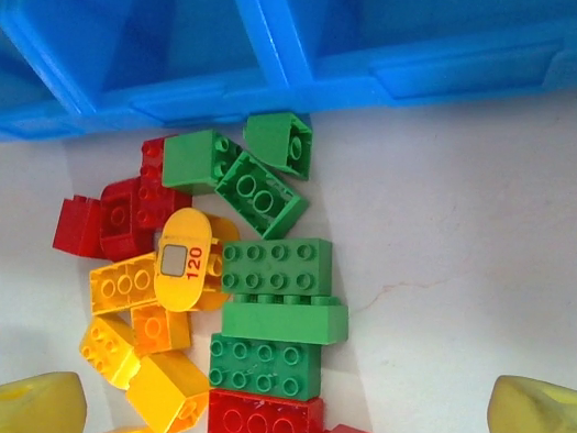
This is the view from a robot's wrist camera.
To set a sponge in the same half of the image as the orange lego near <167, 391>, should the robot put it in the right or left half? Left.
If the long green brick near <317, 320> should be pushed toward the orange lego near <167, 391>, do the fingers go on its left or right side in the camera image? Right.
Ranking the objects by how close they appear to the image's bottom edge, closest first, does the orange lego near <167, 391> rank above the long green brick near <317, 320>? Yes.
